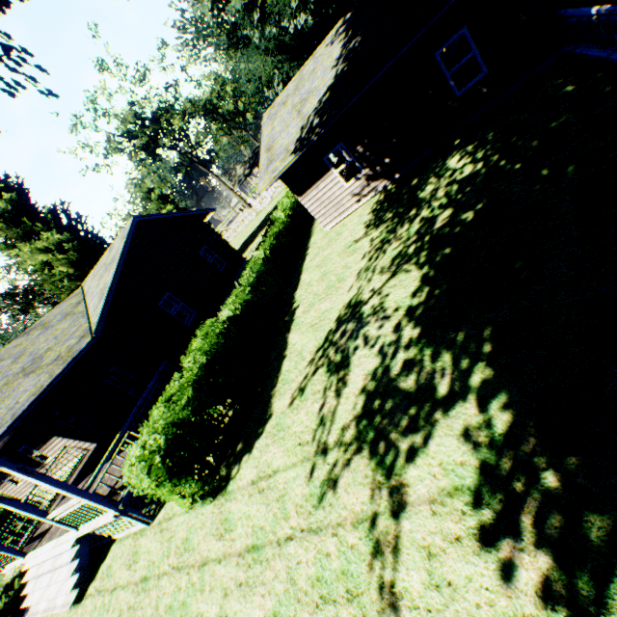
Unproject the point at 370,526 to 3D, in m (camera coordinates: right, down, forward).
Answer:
(0.89, 3.13, 4.43)

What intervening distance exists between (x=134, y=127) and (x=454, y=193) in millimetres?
42663

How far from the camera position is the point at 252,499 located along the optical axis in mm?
6559

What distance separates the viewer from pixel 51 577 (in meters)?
9.93

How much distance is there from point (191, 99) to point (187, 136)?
414 cm

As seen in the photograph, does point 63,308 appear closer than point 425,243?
No

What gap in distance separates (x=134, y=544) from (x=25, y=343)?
8.63m

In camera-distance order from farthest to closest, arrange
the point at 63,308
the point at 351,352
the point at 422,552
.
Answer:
the point at 63,308, the point at 351,352, the point at 422,552

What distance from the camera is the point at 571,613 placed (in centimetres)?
271

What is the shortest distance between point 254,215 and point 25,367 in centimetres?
3808

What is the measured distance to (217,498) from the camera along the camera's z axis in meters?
7.45

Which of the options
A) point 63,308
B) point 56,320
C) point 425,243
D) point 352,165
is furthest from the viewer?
point 352,165

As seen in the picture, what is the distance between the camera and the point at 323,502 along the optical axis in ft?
17.2

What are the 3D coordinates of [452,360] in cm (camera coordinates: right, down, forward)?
(246, 88, 527)

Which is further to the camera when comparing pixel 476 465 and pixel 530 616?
pixel 476 465

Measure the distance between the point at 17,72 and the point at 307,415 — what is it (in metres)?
8.87

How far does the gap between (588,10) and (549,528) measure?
1144 centimetres

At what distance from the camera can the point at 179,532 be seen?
25.1 feet

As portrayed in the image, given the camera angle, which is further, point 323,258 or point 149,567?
point 323,258

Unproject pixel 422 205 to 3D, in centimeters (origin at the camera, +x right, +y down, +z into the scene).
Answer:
(363, -326, 979)

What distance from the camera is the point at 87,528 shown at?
9.10m

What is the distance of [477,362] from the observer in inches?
193

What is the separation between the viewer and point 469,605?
3188mm
